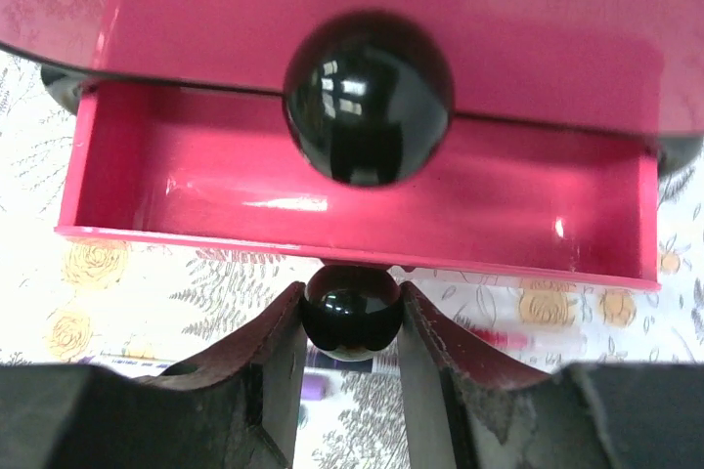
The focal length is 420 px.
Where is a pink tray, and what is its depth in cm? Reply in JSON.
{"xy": [527, 205], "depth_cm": 14.9}
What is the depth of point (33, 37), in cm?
9.2
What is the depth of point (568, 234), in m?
0.147
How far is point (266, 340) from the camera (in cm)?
9.1
